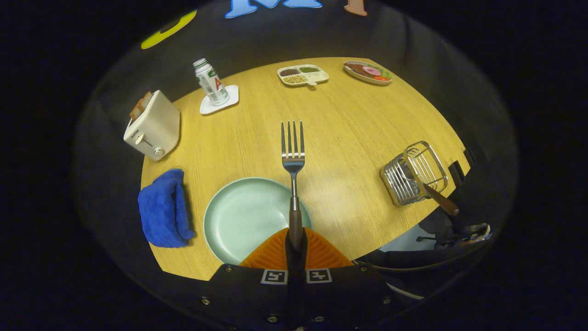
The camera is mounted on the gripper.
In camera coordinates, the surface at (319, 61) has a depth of 49.7 cm.
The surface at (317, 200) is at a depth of 25.4 cm.
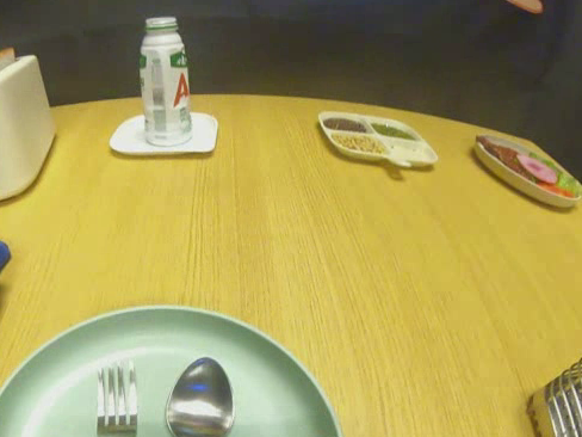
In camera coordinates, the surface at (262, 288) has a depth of 30.2 cm.
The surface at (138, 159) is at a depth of 42.3 cm.
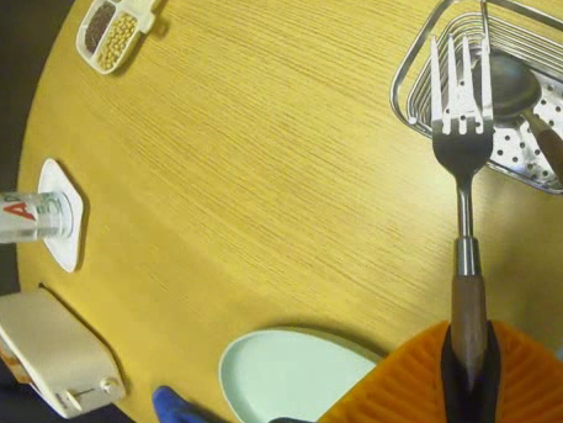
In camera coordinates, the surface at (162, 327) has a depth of 38.8 cm.
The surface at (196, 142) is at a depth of 33.6 cm.
